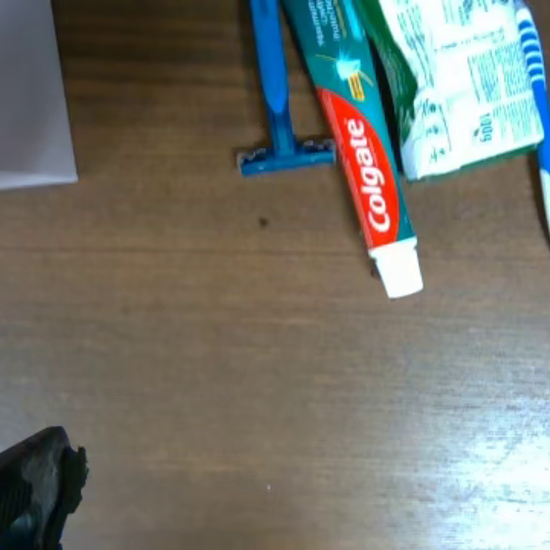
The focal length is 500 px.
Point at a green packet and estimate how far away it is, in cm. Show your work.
Location: (448, 45)
Opposite edges: (392, 89), (523, 58)
Span in pixels = √((523 - 392)² + (89 - 58)²) = 135 px
Physical span ≈ 5.0 cm
Depth = focal length × physical span / span in pixels = 500 × 5.0 / 135 = 18.5 cm
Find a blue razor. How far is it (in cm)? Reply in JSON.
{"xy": [292, 155], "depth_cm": 21.2}
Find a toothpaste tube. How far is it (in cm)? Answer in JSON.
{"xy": [384, 231], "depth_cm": 20.5}
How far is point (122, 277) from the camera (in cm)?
23.0
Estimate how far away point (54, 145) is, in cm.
20.6
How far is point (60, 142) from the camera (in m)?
0.212
